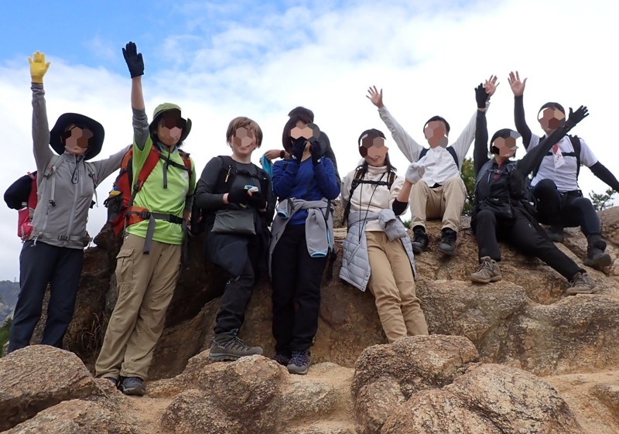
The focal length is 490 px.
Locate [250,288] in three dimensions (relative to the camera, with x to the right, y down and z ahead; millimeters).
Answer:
(-607, 738, 5062)

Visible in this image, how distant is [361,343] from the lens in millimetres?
5613

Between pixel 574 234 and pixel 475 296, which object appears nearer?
pixel 475 296

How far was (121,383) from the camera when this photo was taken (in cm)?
488

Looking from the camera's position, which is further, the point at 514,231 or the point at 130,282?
the point at 514,231

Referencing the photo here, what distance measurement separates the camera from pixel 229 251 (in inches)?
199

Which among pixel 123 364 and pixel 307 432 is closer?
pixel 307 432

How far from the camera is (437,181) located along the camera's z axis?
7.10 metres

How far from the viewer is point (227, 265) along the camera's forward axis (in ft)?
16.3

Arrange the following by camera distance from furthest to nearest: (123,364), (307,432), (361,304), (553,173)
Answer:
(553,173) > (361,304) > (123,364) > (307,432)

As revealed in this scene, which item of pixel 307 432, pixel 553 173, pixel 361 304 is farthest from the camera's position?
pixel 553 173

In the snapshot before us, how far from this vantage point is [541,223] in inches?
303

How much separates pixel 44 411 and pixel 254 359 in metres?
1.63

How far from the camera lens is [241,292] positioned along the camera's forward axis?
4.97 metres

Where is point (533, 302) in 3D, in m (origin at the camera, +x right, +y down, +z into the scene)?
(2.72, 1.03, 5.99)

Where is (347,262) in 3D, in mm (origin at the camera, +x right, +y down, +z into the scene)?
(427, 520, 5617)

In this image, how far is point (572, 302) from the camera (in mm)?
5512

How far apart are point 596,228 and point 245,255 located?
4.86 m

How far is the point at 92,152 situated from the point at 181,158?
1129 millimetres

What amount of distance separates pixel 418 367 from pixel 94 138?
14.6 ft

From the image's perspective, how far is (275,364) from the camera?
14.2 feet

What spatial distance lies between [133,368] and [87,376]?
83cm

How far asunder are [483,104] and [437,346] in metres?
4.15
